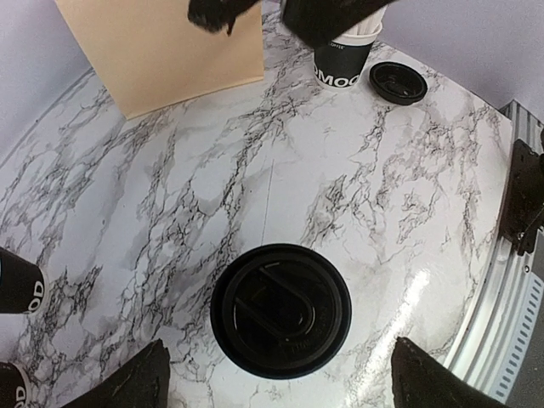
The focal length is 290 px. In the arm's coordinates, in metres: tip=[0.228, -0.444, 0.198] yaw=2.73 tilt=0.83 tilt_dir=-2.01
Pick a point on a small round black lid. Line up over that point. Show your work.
Small round black lid: pixel (282, 303)
Going straight down, the gripper lands at: (277, 345)
Offset right in the picture ≈ 0.003 m
Offset up in the picture ≈ 0.025 m
Picture right, in the arm's axes = (cos(yaw), sin(yaw)) = (cos(2.73), sin(2.73)) = (-0.916, 0.400)
Picture up, in the arm's axes = (-sin(yaw), cos(yaw)) = (-0.400, -0.916)
Move = offset right × picture right + offset up × picture up = 0.003 × (-0.916, 0.400) + 0.025 × (-0.400, -0.916) = (-0.013, -0.022) m
Target = tip + move = (0.228, -0.444) + (-0.013, -0.022) = (0.215, -0.466) m
Length of the move = √((-0.013)² + (-0.022)²) = 0.026 m
Lined up already (within 0.02 m)? 0.026 ≥ 0.02, so no
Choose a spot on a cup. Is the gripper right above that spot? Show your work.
Cup: pixel (338, 61)
Going straight down, the gripper lands at: (277, 345)
Offset right in the picture ≈ 0.081 m
Offset up in the picture ≈ 0.312 m
Picture right, in the arm's axes = (cos(yaw), sin(yaw)) = (cos(2.73), sin(2.73)) = (-0.916, 0.400)
Picture up, in the arm's axes = (-sin(yaw), cos(yaw)) = (-0.400, -0.916)
Move = offset right × picture right + offset up × picture up = 0.081 × (-0.916, 0.400) + 0.312 × (-0.400, -0.916) = (-0.199, -0.253) m
Target = tip + move = (0.228, -0.444) + (-0.199, -0.253) = (0.029, -0.697) m
Length of the move = √((-0.199)² + (-0.253)²) = 0.322 m
Lined up (within 0.02 m)? 0.322 ≥ 0.02, so no
